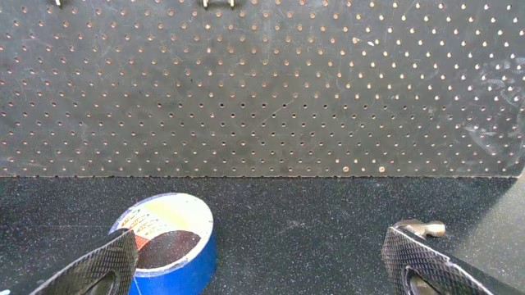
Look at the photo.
Operator: Which side of the fingers is the small hammer at (420, 227) on, and how far over?
[A] left by 16.1 cm
[B] right by 16.1 cm
Robot: [B] right by 16.1 cm
Operator: How far ahead along the tool axis is the small hammer at (420, 227) from the TCP?
[A] 13.4 cm
[B] 8.6 cm
Robot: [A] 13.4 cm
